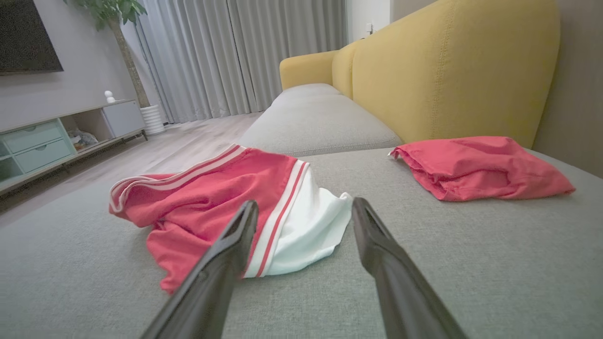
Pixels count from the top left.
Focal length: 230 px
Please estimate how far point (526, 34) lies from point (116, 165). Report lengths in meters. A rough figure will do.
2.69
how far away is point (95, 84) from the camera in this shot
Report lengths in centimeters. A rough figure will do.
254
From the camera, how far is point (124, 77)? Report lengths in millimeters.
2956
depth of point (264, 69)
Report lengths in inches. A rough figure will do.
137
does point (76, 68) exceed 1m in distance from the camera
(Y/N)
Y
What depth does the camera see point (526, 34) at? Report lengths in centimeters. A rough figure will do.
47
